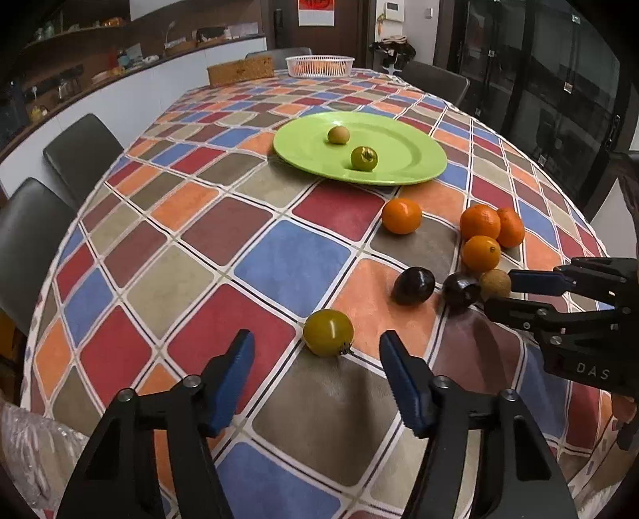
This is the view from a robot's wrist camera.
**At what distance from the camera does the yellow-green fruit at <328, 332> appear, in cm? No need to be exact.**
Roughly 13 cm.

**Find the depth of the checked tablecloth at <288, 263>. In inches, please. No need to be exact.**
Somewhere near 7 in.

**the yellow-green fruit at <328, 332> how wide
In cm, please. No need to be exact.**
My estimate is 3 cm.

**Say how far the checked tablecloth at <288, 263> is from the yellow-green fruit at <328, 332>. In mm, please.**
Around 72 mm.

